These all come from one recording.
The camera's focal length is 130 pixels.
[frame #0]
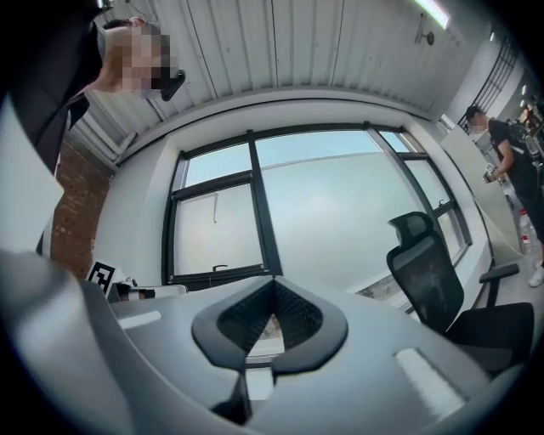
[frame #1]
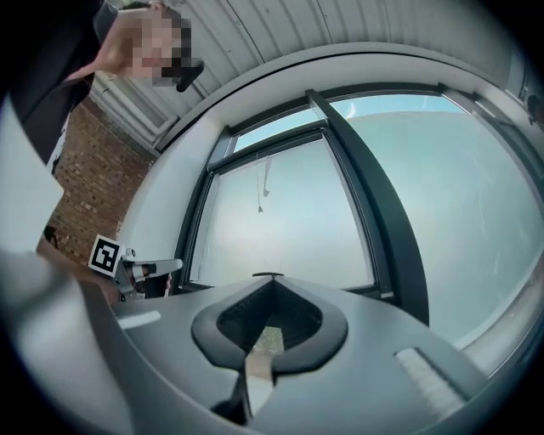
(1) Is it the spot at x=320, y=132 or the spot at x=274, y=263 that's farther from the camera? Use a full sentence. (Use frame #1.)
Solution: Comparing the spot at x=274, y=263 and the spot at x=320, y=132, the more distant object is the spot at x=320, y=132.
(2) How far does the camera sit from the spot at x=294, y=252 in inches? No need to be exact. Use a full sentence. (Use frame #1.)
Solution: Seen from the camera, the spot at x=294, y=252 lies at a depth of 18 inches.
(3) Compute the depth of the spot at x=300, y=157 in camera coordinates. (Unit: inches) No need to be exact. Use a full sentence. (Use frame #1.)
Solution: The z-distance from the camera to the spot at x=300, y=157 is 25 inches.
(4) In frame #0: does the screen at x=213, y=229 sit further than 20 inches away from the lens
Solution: yes
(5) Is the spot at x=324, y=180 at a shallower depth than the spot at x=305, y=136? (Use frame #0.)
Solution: yes
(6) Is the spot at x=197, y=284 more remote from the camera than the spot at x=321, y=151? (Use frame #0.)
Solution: no
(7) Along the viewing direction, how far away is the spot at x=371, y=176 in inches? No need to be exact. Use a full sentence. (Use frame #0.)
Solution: The spot at x=371, y=176 appears at a camera distance of 44 inches.
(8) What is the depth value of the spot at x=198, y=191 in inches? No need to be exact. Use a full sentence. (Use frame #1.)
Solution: As far as I can tell, the spot at x=198, y=191 is 29 inches from the camera.
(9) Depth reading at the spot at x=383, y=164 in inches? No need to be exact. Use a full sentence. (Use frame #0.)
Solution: The distance between the lens and the spot at x=383, y=164 is 46 inches.
